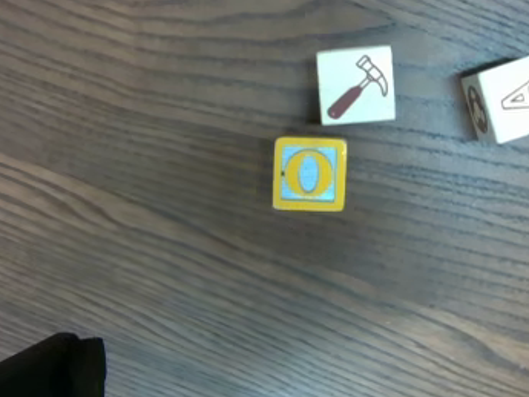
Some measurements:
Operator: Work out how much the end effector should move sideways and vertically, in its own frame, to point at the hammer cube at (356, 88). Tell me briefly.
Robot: Move the gripper 0.010 metres right and 0.020 metres up.
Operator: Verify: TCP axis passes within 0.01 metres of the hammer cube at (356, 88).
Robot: no
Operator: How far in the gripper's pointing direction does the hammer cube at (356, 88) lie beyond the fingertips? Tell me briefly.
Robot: Roughly 0.127 metres.
